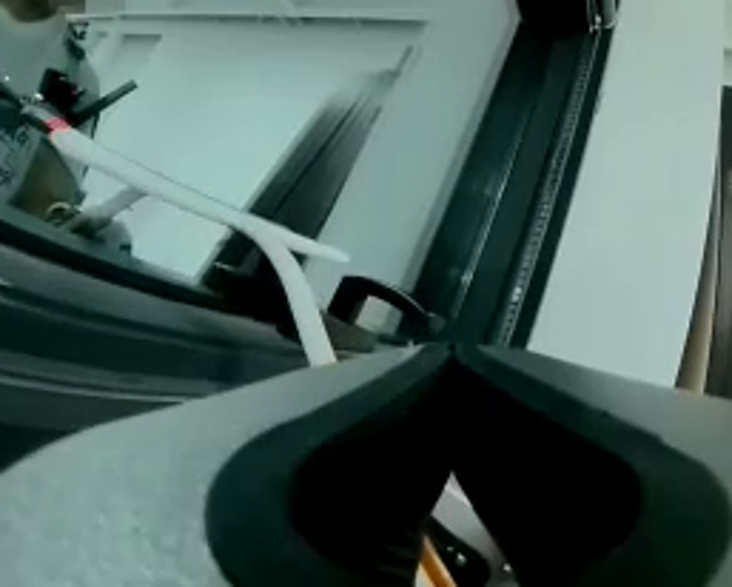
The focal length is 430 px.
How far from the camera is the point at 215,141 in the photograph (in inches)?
110.99

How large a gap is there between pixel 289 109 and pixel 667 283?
8.012 feet

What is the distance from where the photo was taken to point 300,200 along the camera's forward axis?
3.936 ft

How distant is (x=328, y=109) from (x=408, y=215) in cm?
62.9

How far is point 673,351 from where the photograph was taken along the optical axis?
59.1cm

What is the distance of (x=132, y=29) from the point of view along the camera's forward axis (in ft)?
13.455

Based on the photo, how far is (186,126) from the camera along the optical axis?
303.7cm

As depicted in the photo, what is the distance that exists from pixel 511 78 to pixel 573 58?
5.13 inches

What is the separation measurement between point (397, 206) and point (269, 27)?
284.5 cm

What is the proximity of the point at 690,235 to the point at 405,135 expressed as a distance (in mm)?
580

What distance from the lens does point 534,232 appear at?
0.667m

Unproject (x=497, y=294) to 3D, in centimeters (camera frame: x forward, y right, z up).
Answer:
(67.7, 20.5, -0.8)

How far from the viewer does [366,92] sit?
117.3 centimetres

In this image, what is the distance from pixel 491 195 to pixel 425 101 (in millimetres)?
284

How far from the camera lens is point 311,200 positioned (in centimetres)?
117.5

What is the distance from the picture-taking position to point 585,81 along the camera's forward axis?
0.658 metres

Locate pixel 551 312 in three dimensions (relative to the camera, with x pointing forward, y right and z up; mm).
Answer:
(675, 294, -41)

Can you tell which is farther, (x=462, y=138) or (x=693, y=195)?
(x=462, y=138)

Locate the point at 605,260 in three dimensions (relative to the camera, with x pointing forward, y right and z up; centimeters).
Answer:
(64.9, 38.9, 3.5)
